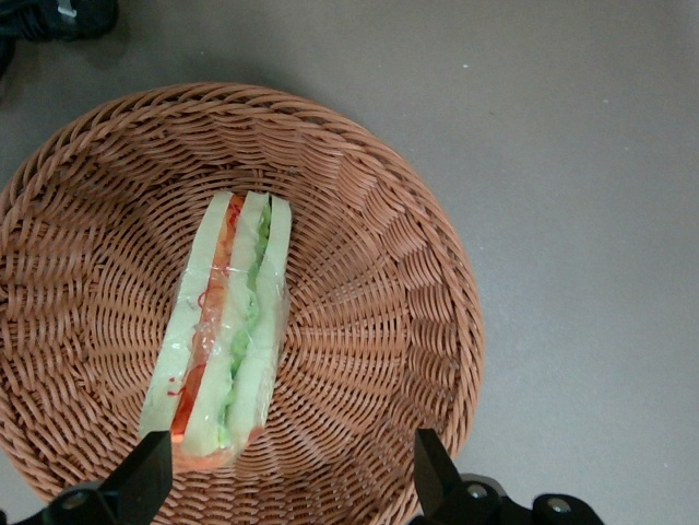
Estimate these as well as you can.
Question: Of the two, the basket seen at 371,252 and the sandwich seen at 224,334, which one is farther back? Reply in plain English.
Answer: The farther one is the basket.

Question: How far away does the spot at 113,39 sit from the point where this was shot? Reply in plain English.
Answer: 26.0 centimeters.

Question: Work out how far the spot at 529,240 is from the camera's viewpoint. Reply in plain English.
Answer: Close to 27.7 centimeters.

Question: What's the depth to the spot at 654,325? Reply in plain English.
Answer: Around 28.6 centimeters.

